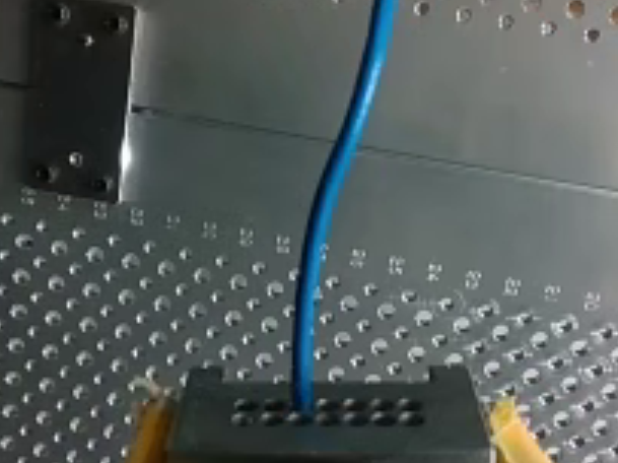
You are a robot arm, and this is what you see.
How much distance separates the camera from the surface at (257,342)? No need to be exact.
490 millimetres
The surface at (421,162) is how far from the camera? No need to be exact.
461 millimetres
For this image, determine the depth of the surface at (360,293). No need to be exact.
477 millimetres
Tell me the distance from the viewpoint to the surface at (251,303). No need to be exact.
489 millimetres
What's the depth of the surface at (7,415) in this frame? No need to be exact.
521 millimetres
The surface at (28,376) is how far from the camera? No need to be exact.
514 millimetres
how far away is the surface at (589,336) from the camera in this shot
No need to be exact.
464 millimetres
